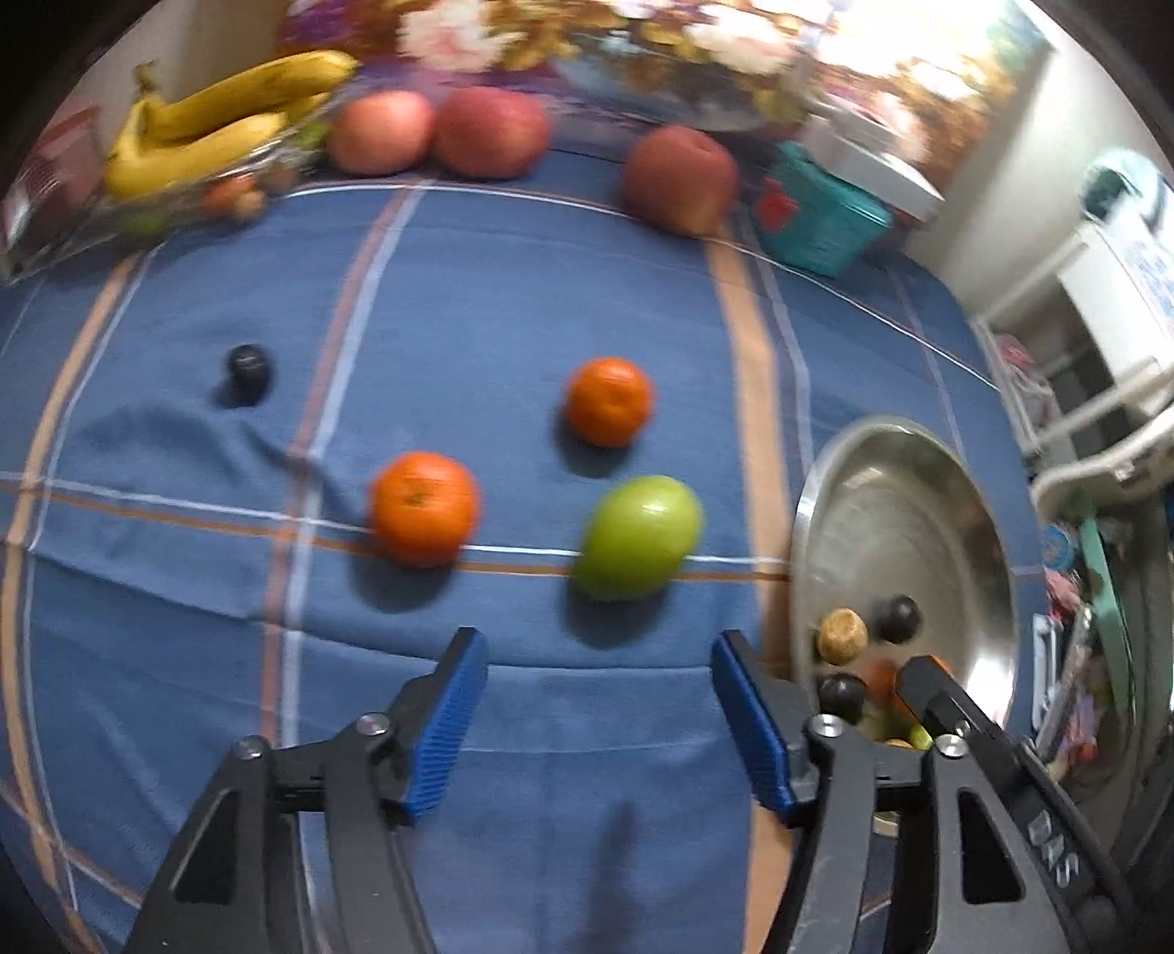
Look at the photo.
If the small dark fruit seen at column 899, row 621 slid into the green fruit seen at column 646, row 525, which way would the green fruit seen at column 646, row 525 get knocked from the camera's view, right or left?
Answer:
left
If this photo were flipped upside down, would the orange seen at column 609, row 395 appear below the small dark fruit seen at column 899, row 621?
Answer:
yes
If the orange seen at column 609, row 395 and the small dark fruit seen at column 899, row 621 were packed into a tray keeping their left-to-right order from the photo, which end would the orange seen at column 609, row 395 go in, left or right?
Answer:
left
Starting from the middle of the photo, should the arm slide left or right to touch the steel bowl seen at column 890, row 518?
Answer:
right
